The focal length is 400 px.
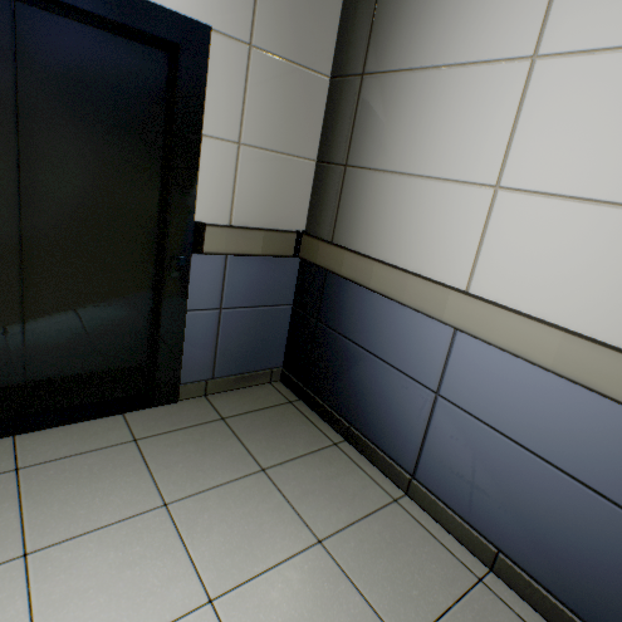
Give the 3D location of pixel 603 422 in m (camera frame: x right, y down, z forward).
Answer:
(1.05, 0.40, 1.40)

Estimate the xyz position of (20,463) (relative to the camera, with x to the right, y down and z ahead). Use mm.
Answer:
(-1346, 703, 1979)

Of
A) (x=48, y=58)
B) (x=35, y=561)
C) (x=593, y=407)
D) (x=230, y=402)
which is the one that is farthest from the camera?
(x=230, y=402)

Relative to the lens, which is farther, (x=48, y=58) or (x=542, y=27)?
(x=48, y=58)

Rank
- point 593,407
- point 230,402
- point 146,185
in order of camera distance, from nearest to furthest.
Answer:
point 593,407 → point 146,185 → point 230,402

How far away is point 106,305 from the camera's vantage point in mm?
2303

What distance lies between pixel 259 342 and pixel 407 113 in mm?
1733

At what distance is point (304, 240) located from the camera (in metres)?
2.68

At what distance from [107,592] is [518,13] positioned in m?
2.67

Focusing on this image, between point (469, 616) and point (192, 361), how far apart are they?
75.9 inches

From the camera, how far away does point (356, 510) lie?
1997mm

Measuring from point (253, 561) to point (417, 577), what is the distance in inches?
27.2

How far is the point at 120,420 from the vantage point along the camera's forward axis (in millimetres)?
2376

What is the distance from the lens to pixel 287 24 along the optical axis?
219 cm

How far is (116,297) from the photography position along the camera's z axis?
2.32 metres

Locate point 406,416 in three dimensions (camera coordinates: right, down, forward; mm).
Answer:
(514, 558, 2135)

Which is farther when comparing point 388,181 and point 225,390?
point 225,390

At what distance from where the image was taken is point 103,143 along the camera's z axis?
6.62ft

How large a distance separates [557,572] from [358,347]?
4.43 ft

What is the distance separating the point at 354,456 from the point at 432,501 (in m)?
0.52

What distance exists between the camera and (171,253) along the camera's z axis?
2.26 m

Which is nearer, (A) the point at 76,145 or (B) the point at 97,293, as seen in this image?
(A) the point at 76,145

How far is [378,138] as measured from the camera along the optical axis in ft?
7.11
